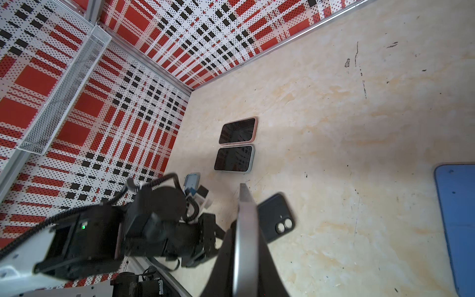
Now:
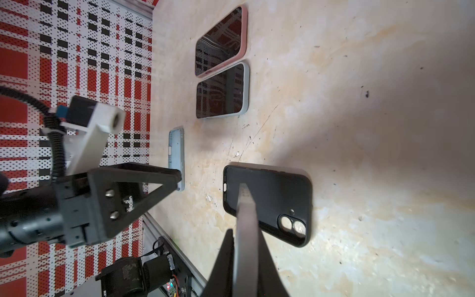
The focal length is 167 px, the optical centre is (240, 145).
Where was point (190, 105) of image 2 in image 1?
[210, 160]
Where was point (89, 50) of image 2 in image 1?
[142, 106]
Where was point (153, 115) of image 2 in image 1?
[172, 160]
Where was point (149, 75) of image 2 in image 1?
[176, 130]
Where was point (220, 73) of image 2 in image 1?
[236, 147]
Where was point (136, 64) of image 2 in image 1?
[169, 121]
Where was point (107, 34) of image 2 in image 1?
[157, 99]
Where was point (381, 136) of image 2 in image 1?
[311, 195]
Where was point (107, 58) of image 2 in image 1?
[151, 113]
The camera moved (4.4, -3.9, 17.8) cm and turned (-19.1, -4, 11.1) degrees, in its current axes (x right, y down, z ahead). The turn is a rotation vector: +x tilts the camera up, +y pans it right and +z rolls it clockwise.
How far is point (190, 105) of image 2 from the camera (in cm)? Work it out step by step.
In image 1: (210, 160)
Lens distortion: small
With the camera's turn undone = (210, 160) rotated by (19.1, 4, -11.1) degrees = (219, 108)
Disparity in x = 219 - 190 = 29 px
Pixels from centre = 219 - 240 = -21 px
Depth = (focal length * move right - pixels from centre * move ahead) / disparity = (167 * 4.4 - (-21) * 17.8) / 29 = (734.8 - (-373.8)) / 29 = 1108.6 / 29 = 38.2 cm
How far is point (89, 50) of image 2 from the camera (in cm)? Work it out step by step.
In image 1: (142, 106)
Lens distortion: small, but non-square pixels can throw off triangulation
Estimated depth: about 55.2 cm
